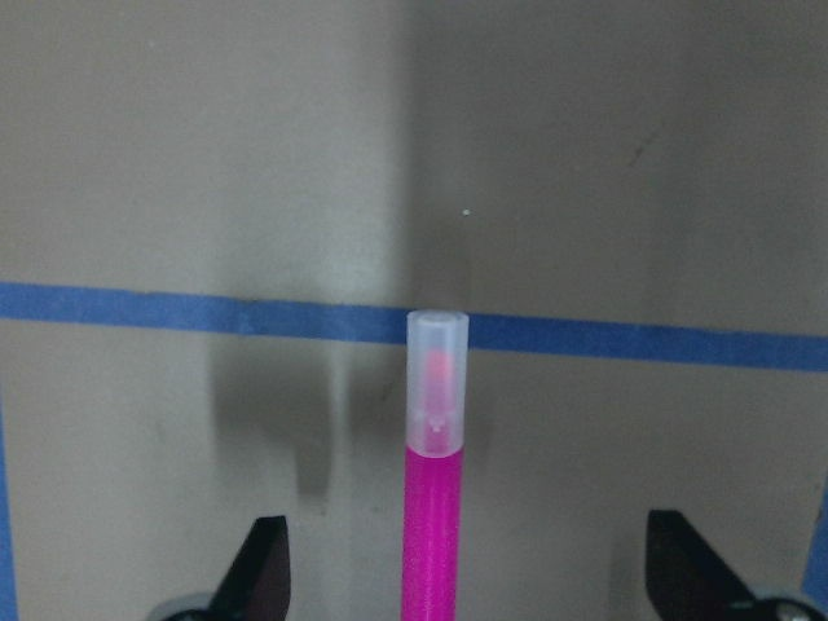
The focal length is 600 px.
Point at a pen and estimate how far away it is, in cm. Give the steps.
Location: (437, 333)
Edges: (406, 465), (461, 466)
Span in the image = sqrt((461 - 406)**2 + (466 - 465)**2) = 55 px
Actual span ~ 1.5 cm
Distance = focal length * actual span / span in the image = 600 * 1.5 / 55 = 16.4 cm
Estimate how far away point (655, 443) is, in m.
0.170
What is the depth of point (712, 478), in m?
0.172
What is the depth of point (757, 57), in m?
0.148
